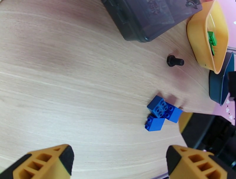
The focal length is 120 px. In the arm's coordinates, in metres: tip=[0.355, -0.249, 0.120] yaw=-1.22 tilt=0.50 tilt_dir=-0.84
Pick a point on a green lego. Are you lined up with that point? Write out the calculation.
Green lego: pixel (211, 40)
Spot straight below the gripper: (87, 104)
Error right in the image ≈ 0.348 m
Error up in the image ≈ 0.147 m
Image right, in the arm's axes = (cos(yaw), sin(yaw)) = (cos(-1.22), sin(-1.22)) = (0.344, -0.939)
Image up, in the arm's axes = (-sin(yaw), cos(yaw)) = (0.939, 0.344)
Move = error right × image right + error up × image up = 0.348 × (0.344, -0.939) + 0.147 × (0.939, 0.344) = (0.258, -0.276) m
Goal = tip + move = (0.355, -0.249) + (0.258, -0.276) = (0.613, -0.525) m
Length of the move = √(0.258² + (-0.276)²) = 0.378 m
Lined up (within 0.02 m)? 0.378 ≥ 0.02, so no
